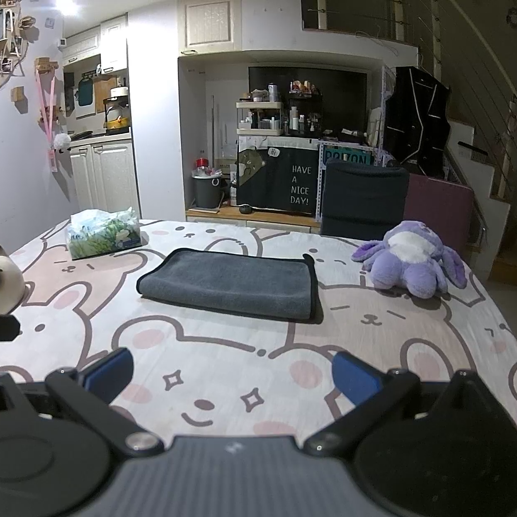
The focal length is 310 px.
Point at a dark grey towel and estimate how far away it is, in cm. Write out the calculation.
Position in the image: (218, 281)
Edges: (141, 276), (316, 288)
Size in the image = √((316 − 141)² + (288 − 276)²) = 175 px
Real size ≈ 31.0 cm
Depth = focal length × real size ÷ size in the image = 310 × 31.0 ÷ 175 = 54.9 cm
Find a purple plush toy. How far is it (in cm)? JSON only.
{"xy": [409, 253], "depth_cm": 52.4}
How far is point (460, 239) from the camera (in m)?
1.67
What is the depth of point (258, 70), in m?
2.09
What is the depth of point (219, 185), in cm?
242.1
